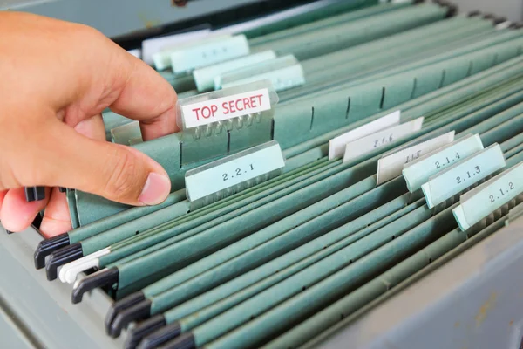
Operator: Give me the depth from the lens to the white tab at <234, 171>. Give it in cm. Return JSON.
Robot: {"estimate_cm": 41.9}
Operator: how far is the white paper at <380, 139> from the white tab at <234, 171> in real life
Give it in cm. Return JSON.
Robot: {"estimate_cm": 8.9}
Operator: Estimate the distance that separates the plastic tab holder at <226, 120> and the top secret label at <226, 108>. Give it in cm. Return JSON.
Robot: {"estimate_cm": 0.8}
